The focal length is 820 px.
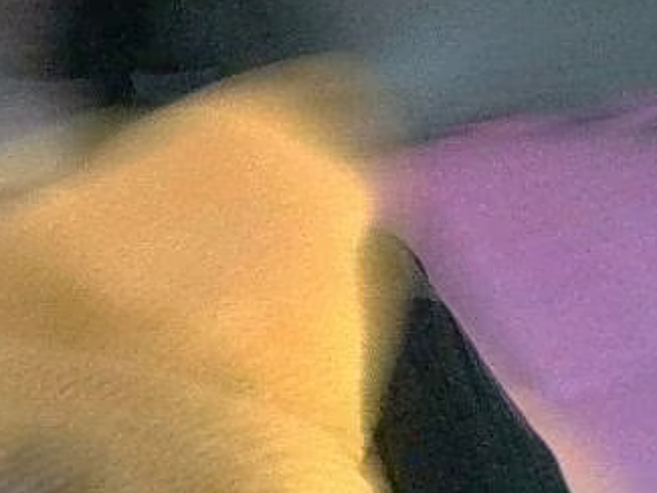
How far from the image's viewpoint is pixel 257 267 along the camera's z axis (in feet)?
0.225

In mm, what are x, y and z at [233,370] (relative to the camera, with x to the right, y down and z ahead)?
(-7, 9, 61)

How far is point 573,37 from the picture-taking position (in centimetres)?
82.7

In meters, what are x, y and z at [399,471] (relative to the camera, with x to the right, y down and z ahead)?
(0.005, 0.017, 0.063)

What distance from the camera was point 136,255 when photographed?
7.0cm

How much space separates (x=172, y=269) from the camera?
0.068 meters

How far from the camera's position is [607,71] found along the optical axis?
2.825 ft

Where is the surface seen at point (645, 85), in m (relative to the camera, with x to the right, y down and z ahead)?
(0.329, -0.169, 0.894)

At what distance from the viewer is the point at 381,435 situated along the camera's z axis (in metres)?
0.064

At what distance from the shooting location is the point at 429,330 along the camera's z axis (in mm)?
69

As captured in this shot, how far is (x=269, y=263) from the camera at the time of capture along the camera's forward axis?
0.226ft

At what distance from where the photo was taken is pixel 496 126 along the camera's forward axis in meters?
0.796
